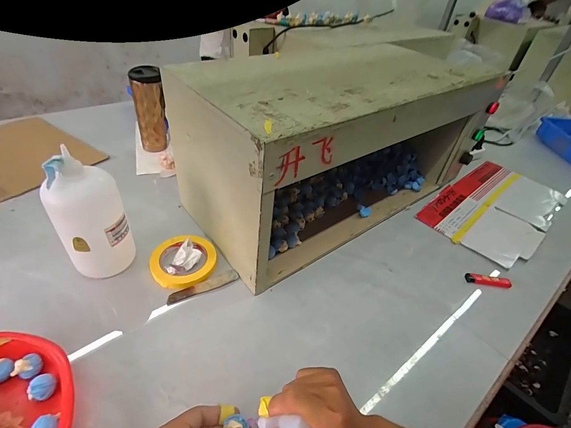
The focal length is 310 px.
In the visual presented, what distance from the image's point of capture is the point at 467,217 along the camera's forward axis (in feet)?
2.312

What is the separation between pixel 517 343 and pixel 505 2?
1376 millimetres

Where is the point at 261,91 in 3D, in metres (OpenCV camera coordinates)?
(-0.035, -0.177, 0.448)

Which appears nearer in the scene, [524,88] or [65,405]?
[65,405]

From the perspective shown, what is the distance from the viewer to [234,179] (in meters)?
0.427

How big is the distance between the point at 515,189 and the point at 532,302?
337 mm

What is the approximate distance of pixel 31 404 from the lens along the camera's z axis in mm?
367

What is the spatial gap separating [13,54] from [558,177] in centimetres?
241.1

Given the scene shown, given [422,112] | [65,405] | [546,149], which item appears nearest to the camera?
[65,405]

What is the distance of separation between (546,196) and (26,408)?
1.093 m

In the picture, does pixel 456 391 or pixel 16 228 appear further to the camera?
pixel 16 228

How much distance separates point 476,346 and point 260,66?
57.5cm

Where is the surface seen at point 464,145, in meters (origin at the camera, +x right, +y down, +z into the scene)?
(0.425, -0.162, 0.740)

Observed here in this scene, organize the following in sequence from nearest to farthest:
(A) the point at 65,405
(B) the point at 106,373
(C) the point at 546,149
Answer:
1. (A) the point at 65,405
2. (B) the point at 106,373
3. (C) the point at 546,149

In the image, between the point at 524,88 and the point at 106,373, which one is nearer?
the point at 106,373

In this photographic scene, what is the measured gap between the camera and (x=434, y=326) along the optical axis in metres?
0.496

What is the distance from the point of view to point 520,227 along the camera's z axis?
26.96 inches

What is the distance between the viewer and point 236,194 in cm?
43.7

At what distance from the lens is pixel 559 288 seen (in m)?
0.580

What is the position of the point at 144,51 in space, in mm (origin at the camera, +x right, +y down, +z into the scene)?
(-855, -981, 1880)

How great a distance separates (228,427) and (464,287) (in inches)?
18.06

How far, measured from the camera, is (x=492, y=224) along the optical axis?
664 millimetres

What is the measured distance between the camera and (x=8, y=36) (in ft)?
5.024
